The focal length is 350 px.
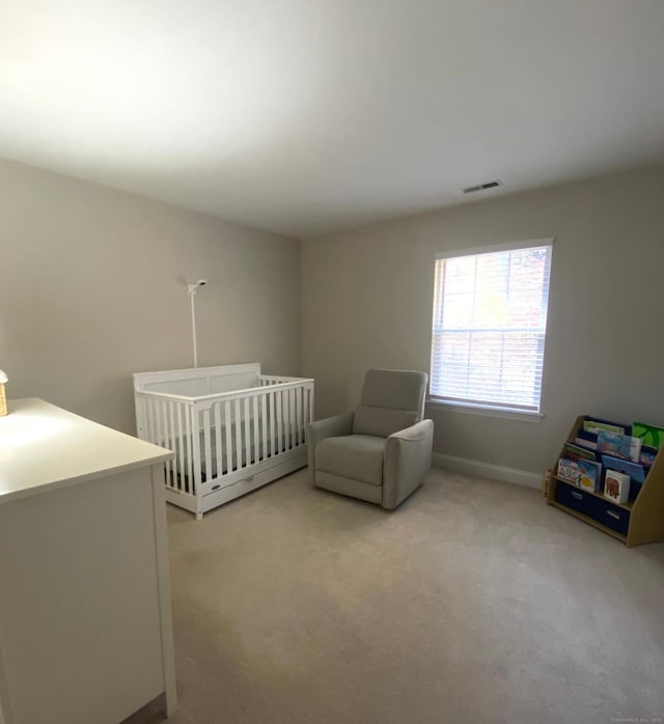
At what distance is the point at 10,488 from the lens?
87cm

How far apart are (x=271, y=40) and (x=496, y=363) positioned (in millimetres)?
2730

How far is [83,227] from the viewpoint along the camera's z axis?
2.54 meters

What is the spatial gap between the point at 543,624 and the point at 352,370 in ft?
8.84

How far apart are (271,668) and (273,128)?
2536mm

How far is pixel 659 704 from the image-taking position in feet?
3.97

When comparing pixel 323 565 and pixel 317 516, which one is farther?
pixel 317 516

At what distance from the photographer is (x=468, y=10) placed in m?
1.20

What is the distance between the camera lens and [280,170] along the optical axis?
238cm

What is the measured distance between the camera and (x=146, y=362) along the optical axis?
9.62ft

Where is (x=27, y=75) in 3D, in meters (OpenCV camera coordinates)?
(-1.32, -1.24, 1.50)

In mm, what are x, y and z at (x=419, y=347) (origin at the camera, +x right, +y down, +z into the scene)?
(871, -139, 3436)

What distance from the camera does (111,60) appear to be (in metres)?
1.42

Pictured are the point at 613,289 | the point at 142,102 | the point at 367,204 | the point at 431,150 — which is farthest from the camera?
the point at 367,204

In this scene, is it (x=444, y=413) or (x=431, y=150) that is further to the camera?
(x=444, y=413)

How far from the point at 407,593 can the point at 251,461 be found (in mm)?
1575

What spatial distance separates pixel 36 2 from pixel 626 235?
3.36 m

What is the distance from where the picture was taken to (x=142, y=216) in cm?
285

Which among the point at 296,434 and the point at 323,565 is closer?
the point at 323,565

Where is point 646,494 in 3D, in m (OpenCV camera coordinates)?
(1.90, 0.80, 2.09)

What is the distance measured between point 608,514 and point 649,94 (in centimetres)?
235

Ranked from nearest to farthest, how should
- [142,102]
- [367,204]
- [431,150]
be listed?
[142,102], [431,150], [367,204]

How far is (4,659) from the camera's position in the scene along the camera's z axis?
2.87 feet
